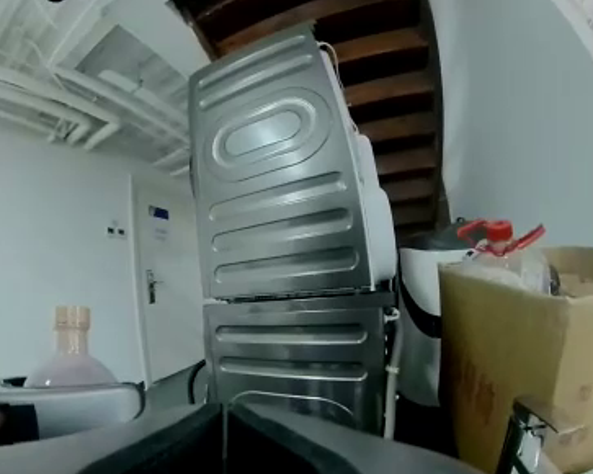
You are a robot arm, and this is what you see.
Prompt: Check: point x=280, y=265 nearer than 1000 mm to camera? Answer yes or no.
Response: yes

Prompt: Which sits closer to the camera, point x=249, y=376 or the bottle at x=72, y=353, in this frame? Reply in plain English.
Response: Weighing point x=249, y=376 against the bottle at x=72, y=353 for camera distance, the nearer is the bottle at x=72, y=353.

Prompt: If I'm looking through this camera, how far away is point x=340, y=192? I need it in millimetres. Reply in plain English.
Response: Looking through the camera, point x=340, y=192 is about 614 mm away.

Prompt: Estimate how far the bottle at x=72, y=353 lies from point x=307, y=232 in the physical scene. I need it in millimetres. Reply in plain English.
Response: The vector from point x=307, y=232 to the bottle at x=72, y=353 has a length of 549 mm.

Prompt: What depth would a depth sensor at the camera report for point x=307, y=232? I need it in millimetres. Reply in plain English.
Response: Relative to the camera, point x=307, y=232 sits at a depth of 621 mm.

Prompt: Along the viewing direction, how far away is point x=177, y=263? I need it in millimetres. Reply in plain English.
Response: From the lens, point x=177, y=263 is about 2379 mm away.

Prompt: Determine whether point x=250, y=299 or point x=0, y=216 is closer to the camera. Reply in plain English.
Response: Looking at point x=250, y=299 and point x=0, y=216, what sits nearer the lens is point x=250, y=299.

